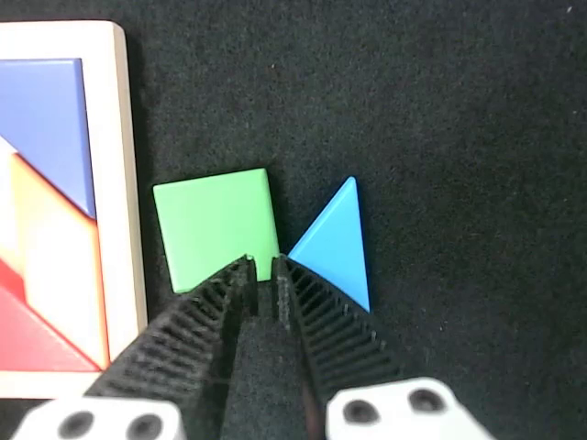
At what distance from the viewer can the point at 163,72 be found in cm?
13.8

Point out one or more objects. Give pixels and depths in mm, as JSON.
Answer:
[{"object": "green square", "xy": [215, 230], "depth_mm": 135}, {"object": "light blue triangle", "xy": [335, 242], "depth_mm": 135}]

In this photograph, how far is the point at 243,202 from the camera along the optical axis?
134 mm

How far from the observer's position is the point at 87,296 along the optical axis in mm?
140

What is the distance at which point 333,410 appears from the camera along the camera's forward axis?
75 millimetres

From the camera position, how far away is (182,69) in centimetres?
13.8

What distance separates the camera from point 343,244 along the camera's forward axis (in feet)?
0.44

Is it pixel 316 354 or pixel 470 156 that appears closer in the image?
pixel 316 354

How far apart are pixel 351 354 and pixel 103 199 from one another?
0.10 meters

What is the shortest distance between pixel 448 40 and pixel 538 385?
0.12 meters

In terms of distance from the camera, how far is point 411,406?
7.7 centimetres

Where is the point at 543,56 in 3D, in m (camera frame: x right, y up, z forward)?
(0.081, 0.050, 0.132)

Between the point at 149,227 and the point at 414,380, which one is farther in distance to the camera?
the point at 149,227

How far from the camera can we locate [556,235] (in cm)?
14.0

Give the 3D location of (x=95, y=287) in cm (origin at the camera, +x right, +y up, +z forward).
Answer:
(-6.4, -2.5, 14.0)

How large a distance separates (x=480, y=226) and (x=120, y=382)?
0.12 m

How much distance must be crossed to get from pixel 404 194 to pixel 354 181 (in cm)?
1.9
